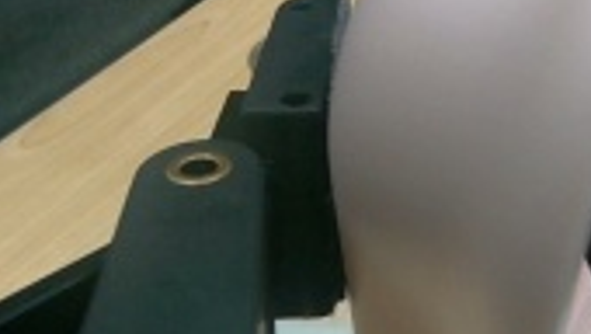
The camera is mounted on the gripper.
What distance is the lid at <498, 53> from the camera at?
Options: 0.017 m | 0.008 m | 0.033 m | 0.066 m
0.066 m
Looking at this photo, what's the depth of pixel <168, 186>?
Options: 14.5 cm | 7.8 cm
7.8 cm
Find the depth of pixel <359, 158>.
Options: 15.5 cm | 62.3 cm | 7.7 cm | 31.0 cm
7.7 cm
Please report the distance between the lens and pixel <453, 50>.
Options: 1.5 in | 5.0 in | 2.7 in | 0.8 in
2.7 in
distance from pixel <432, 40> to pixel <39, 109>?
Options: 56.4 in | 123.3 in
56.4 in
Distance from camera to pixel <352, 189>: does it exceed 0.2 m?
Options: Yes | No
No
